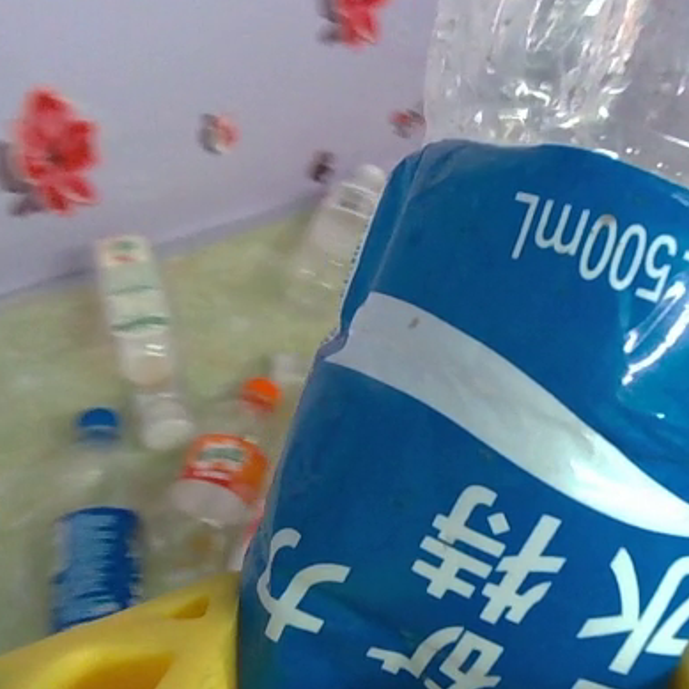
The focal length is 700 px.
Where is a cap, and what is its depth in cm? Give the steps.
Position in the image: (100, 425)
Endpoints: (75, 424), (119, 424)
Size in pixels = 119 - 75 = 44 px
Real size ~ 3.1 cm
Distance from the camera = focal length * real size / size in pixels = 700 * 3.1 / 44 = 49.3 cm
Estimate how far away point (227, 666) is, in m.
0.075
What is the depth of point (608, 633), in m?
0.068
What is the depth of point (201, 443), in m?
0.500
